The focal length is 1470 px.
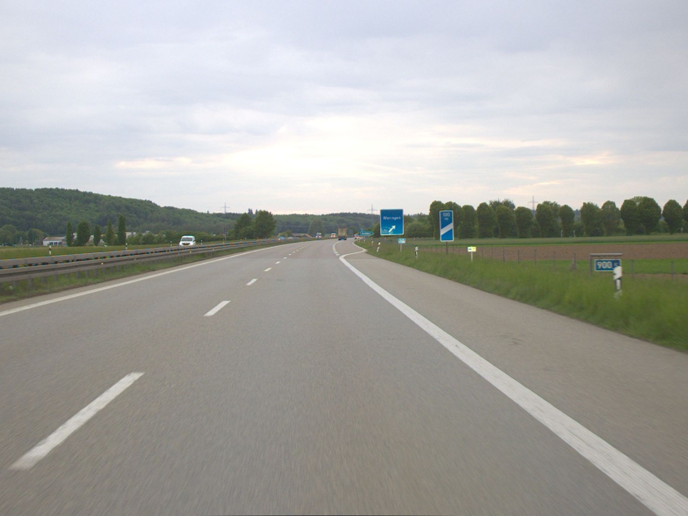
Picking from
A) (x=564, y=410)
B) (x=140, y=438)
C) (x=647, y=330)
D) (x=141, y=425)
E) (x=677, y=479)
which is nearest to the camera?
(x=677, y=479)

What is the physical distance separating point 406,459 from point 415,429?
5.08 feet

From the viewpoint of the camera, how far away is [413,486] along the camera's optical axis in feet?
29.0

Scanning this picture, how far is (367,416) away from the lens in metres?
12.1

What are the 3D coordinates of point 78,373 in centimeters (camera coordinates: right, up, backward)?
(-280, -121, -1549)

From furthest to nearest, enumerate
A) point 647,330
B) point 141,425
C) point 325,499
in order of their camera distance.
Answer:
point 647,330, point 141,425, point 325,499

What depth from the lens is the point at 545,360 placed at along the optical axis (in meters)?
17.7

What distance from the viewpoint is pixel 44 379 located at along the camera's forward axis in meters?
14.8

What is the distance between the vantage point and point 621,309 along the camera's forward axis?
25.5 meters

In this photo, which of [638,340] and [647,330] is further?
[647,330]

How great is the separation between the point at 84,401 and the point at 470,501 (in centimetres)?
543

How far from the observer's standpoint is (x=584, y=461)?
988 cm

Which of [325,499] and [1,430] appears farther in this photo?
[1,430]

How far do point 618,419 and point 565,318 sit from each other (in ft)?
47.4

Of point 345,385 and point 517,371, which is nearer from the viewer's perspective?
point 345,385

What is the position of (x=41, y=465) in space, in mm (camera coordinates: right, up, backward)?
(-1957, -1332, -9492)

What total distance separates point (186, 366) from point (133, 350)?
2.32m

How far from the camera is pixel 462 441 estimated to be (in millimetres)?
10726

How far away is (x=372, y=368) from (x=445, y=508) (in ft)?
27.5

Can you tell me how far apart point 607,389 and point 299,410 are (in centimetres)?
363

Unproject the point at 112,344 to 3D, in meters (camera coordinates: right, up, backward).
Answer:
(-3.03, -1.13, -19.29)

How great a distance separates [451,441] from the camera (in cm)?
1072

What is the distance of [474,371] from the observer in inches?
641
